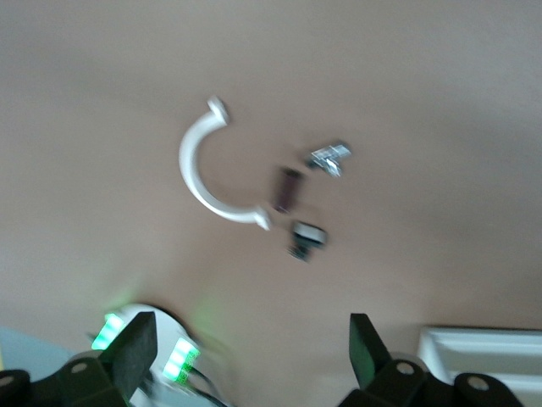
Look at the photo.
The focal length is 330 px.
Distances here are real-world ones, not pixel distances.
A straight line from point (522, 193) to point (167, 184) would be 520 millimeters long.
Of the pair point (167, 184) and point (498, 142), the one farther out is point (167, 184).
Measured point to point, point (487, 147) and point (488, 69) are 98 millimeters apart.
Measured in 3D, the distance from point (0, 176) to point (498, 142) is 776 millimeters.
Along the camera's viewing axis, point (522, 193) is 452 millimeters out.
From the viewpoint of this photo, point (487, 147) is 428 millimeters away.
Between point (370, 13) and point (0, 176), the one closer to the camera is point (370, 13).
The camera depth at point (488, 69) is 385 millimeters.
